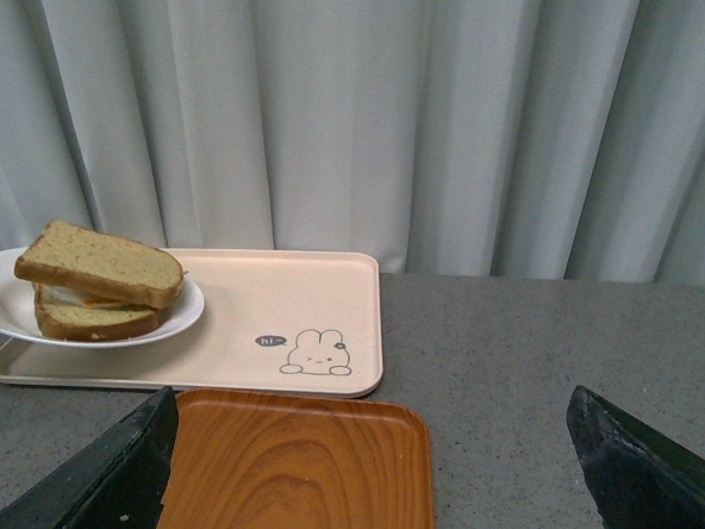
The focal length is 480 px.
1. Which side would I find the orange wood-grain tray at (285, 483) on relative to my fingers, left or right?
left
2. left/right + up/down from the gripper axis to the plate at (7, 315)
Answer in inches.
left by 11.8 in; down by 6.5 in
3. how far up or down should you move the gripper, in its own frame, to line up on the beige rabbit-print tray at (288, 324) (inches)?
down by 8.7 in
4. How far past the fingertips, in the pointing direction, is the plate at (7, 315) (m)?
about 0.287 m
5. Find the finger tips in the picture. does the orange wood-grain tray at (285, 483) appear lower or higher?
lower
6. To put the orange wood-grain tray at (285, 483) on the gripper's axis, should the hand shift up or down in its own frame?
down
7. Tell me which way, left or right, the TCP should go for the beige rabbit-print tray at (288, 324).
left
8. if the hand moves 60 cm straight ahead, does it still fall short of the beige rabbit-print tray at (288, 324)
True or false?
false
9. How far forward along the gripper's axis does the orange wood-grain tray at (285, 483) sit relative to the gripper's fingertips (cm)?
about 15.3 cm
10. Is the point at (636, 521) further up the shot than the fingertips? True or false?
false
